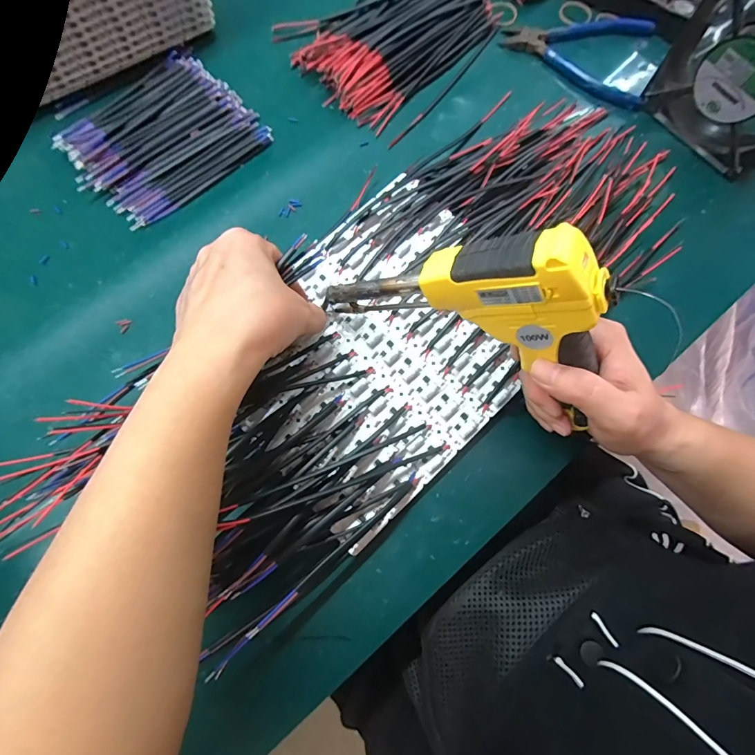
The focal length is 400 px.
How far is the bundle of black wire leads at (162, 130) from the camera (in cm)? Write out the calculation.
Edge pixels: (79, 190), (229, 86)
True size across the view ≈ 16.7 cm
Size in the image = sqrt((229 - 79)^2 + (190 - 86)^2) = 183 px
Distance from the camera = focal length * true size / size in the image = 400 * 16.7 / 183 = 36.5 cm
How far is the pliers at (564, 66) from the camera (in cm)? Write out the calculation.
Edge pixels: (502, 31), (641, 107)
True size across the view ≈ 15.9 cm
Size in the image = sqrt((641 - 502)^2 + (107 - 31)^2) = 158 px
Distance from the camera = focal length * true size / size in the image = 400 * 15.9 / 158 = 40.3 cm
